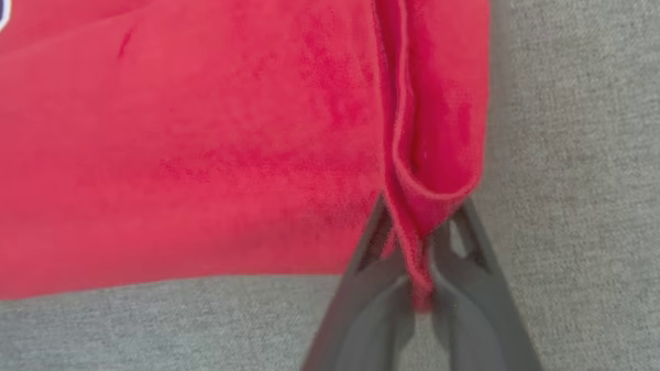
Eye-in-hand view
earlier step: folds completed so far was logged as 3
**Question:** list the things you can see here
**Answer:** red cloth, gripper fingers, grey textured surface

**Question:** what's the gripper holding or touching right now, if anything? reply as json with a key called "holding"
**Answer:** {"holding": "red fabric"}

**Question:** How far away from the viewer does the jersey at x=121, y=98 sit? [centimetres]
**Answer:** 16.0

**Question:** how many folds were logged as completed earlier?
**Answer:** 3 folds were logged as completed.

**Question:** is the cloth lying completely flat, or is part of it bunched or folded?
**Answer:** part of it is folded over and bunched up on the right side, near the gripper.

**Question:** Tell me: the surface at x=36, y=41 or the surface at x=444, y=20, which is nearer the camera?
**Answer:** surface at x=444, y=20

